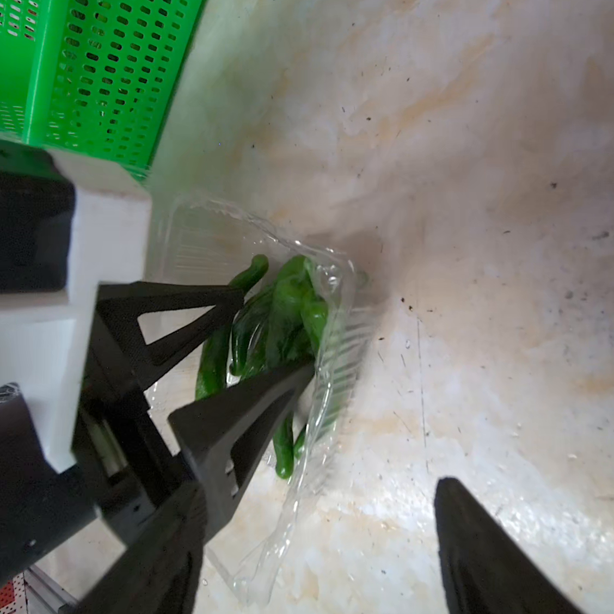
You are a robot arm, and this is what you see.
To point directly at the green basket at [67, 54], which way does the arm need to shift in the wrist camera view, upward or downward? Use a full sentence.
To be aimed dead at the green basket at [67, 54], I should move in my camera view up.
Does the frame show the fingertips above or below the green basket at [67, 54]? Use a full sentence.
The fingertips appear below the green basket at [67, 54] in the frame.
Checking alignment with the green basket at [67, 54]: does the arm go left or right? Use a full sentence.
Measured against the claw, the green basket at [67, 54] lies left.
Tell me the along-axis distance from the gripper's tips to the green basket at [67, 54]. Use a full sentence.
The forward offset of the green basket at [67, 54] from the gripper's fingertips along the tool axis is 19.0 centimeters.
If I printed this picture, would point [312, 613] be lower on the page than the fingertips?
Yes.
